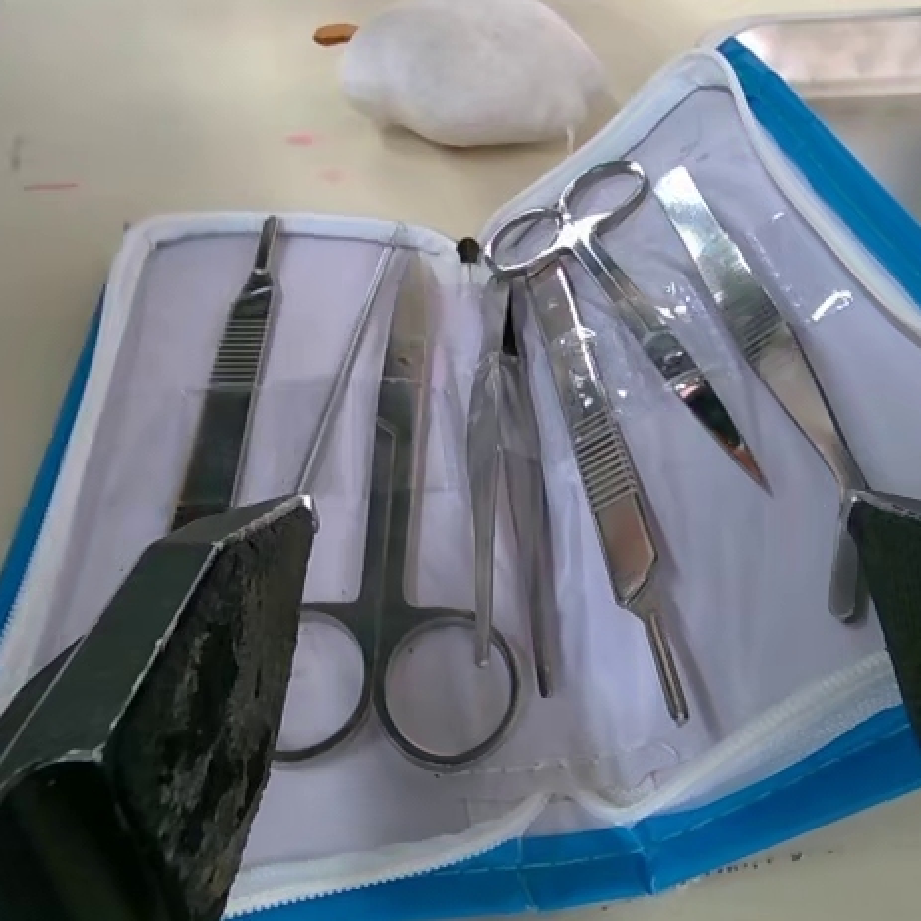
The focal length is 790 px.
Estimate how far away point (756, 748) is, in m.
0.106
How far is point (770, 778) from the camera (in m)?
0.108
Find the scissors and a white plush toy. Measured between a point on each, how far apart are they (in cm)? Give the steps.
Scissors: at (577, 241), depth ≈ 16.0 cm
White plush toy: at (472, 72), depth ≈ 26.0 cm
Offset across the image ≈ 8.9 cm
Depth offset = 26.0 - 16.0 = 10.0 cm
Straight-line distance = sqrt(offset across the image^2 + depth offset^2) = sqrt(8.9^2 + 10.0^2) = 13.4 cm
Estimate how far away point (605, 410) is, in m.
0.133
